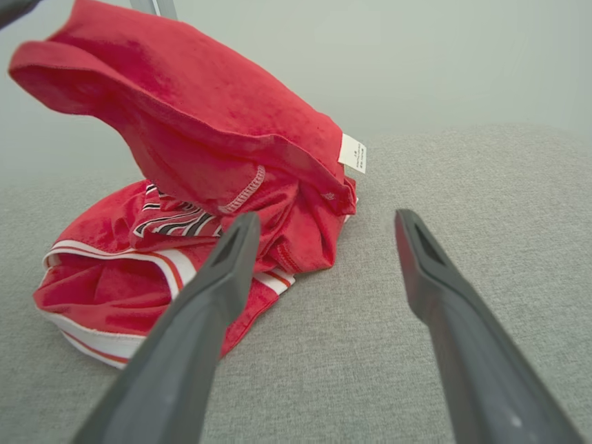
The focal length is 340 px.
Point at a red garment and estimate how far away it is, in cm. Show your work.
Position in the image: (233, 145)
Opposite edges: (69, 19), (339, 230)
Span in pixels = sqrt((339 - 69)^2 + (230 - 19)^2) = 343 px
Physical span ≈ 20.4 cm
Distance from the camera = focal length * physical span / span in pixels = 340 * 20.4 / 343 = 20.2 cm
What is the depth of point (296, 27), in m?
0.663
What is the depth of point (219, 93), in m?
0.188
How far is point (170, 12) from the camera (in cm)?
63.5
